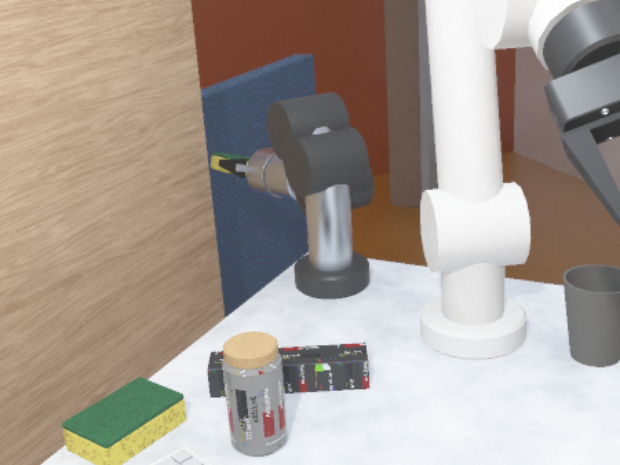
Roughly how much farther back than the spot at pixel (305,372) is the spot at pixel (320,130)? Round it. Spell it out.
eight inches
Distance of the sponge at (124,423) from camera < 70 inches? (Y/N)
Y
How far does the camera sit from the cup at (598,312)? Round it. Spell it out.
thirty-nine inches
